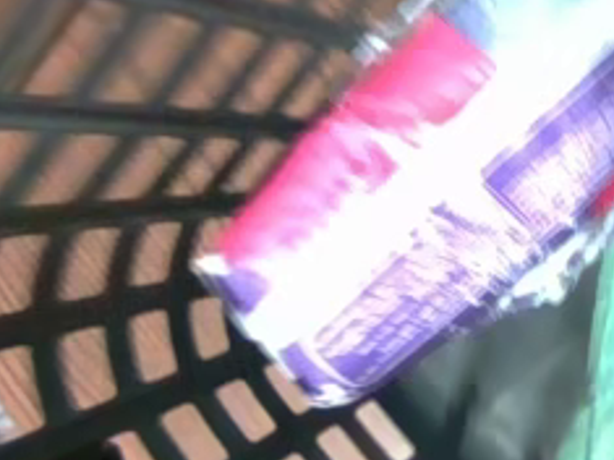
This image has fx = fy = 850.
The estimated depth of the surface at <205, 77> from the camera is 22.2 centimetres.
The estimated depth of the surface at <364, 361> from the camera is 19.9 centimetres.
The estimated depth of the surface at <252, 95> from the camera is 24.1 centimetres.
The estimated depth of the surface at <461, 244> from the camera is 18.2 centimetres.
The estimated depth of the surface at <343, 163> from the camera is 18.7 centimetres.
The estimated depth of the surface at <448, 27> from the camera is 17.3 centimetres.
